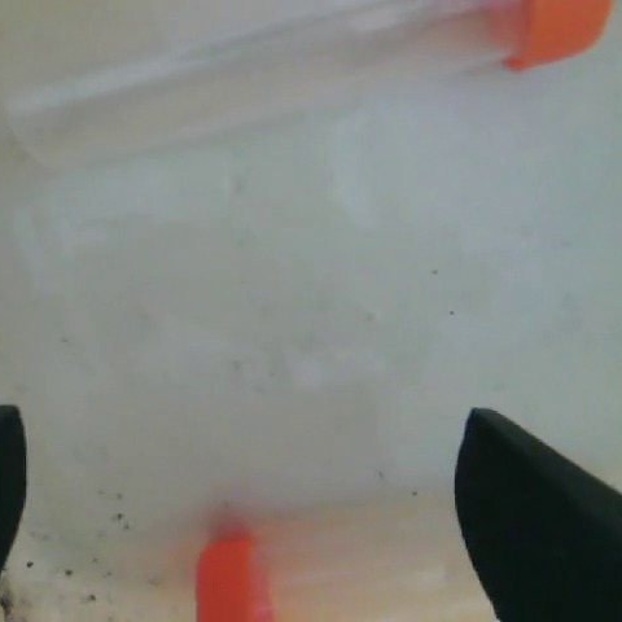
(1) Which way, right or left in the image, would the orange cap at pixel <552, 31> be shoved if the orange-capped tube at pixel <123, 77> were pushed straight into it?
Solution: right
(2) If the orange cap at pixel <552, 31> were turned to face the orange-capped tube at pixel <123, 77>, would it be facing to the left or right in the photo?
Solution: left
